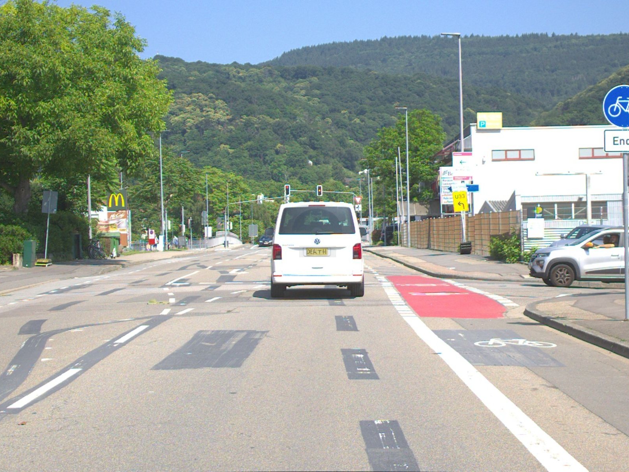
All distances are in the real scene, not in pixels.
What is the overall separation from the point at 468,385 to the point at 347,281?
13.4 meters

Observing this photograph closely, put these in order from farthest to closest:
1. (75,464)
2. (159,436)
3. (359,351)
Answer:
(359,351) → (159,436) → (75,464)

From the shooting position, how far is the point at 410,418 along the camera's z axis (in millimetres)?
10723

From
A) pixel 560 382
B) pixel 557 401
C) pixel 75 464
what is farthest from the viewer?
pixel 560 382

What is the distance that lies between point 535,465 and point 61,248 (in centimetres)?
5099

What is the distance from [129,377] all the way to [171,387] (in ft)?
3.38

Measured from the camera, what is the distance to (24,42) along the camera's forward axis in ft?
177

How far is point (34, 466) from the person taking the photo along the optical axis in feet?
28.4

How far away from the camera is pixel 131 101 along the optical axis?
55313 mm

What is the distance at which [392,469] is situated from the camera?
8.47 meters

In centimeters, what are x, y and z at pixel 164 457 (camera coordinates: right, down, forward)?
(-99, 145, 893)

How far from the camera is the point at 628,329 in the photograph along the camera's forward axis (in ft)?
60.0

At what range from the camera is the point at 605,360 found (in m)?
15.5

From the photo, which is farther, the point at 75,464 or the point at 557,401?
the point at 557,401

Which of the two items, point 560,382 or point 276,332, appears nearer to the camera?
point 560,382

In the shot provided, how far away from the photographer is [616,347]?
1637 cm

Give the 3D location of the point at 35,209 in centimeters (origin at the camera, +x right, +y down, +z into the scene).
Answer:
(-1224, -117, 5937)

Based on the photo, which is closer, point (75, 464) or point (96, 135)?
point (75, 464)

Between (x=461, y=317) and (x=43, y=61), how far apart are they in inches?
1373

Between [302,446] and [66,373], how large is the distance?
5396mm

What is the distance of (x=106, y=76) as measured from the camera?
54.9m

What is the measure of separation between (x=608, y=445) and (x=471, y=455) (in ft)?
3.44

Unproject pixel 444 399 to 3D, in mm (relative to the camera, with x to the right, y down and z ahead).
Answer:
(1147, 1435, 11877)
